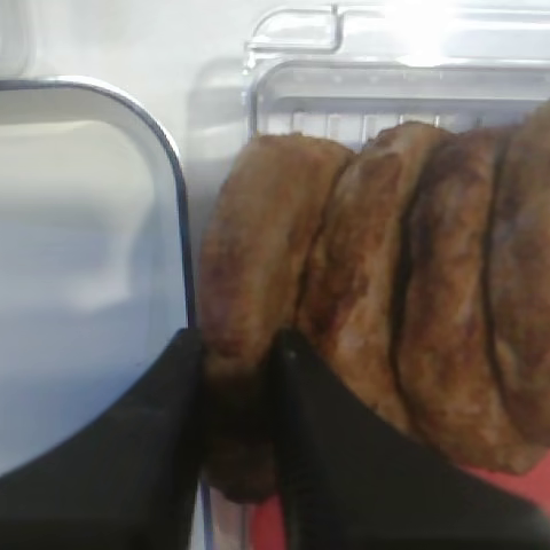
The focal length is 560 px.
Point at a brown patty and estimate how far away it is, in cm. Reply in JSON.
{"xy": [448, 380], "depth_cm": 11.0}
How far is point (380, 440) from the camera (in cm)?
7.4
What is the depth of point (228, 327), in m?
0.11
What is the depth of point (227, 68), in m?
0.17
